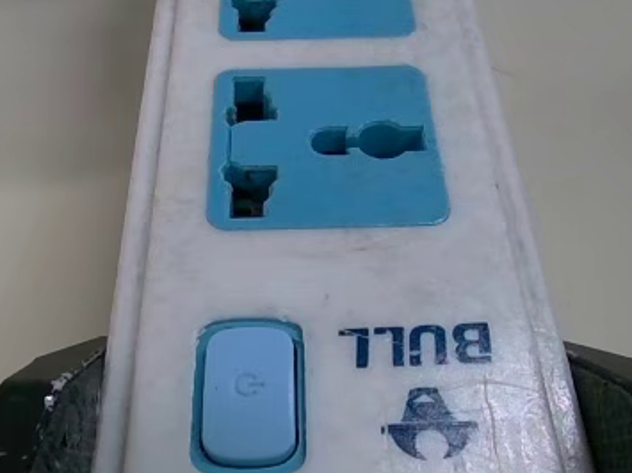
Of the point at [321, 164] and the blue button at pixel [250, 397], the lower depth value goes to the blue button at pixel [250, 397].
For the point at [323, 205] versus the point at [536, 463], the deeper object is the point at [323, 205].
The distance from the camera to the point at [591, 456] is 78 mm.
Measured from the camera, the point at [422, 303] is 86 mm away.
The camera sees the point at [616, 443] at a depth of 75 mm.
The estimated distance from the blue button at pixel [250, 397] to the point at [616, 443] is 39 mm.
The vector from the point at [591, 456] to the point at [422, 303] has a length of 25 mm.
